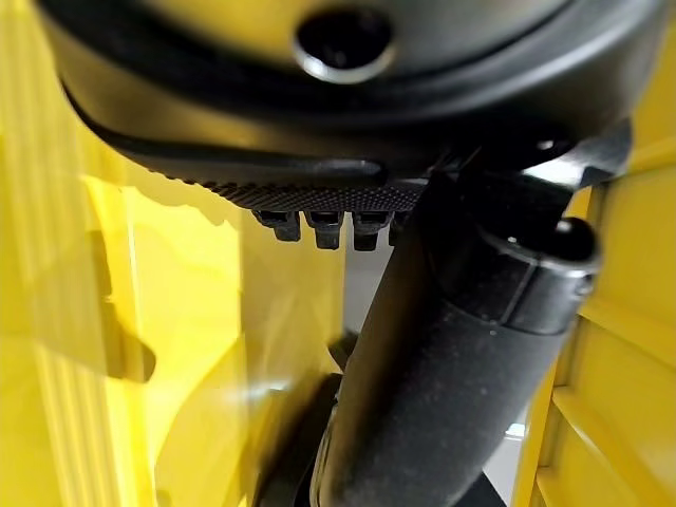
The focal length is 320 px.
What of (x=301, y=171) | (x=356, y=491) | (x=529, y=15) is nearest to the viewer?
(x=529, y=15)

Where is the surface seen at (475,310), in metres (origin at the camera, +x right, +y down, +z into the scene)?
(0.024, 0.009, 0.065)

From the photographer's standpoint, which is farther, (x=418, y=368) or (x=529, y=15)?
(x=418, y=368)

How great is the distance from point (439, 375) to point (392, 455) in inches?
1.03

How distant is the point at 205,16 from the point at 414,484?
0.10m

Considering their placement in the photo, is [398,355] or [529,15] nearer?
[529,15]

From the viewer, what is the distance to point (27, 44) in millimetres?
115

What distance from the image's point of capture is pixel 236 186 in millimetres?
75

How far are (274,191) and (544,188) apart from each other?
60 mm

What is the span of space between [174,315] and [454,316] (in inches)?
6.19

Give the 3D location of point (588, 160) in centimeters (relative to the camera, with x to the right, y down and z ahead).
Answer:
(4.4, -2.0, 6.1)

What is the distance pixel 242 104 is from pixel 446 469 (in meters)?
0.09

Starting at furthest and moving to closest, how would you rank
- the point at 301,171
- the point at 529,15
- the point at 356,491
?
the point at 356,491 > the point at 301,171 > the point at 529,15

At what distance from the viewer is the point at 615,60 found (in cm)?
4.8

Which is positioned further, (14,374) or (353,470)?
(14,374)

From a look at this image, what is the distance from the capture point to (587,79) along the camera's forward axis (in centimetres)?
4.9

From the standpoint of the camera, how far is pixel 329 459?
95 millimetres

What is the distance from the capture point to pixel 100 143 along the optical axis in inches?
4.95

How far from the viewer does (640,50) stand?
0.05 meters

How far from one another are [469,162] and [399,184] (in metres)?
0.01

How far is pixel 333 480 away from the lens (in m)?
0.09

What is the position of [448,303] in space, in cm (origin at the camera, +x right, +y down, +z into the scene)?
(2.0, 0.8, 6.7)

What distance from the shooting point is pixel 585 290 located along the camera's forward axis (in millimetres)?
61
